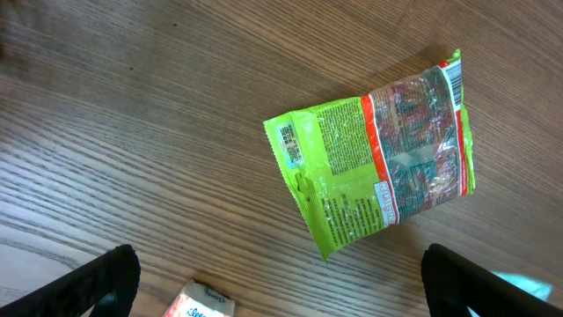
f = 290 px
With a tolerance of 3 centimeters, is the gripper pointed at the green packet? Return JSON.
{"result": false}
If the end effector travels 12 centimeters straight along where it's pointed, does it stop short of the green packet? Return JSON.
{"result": true}
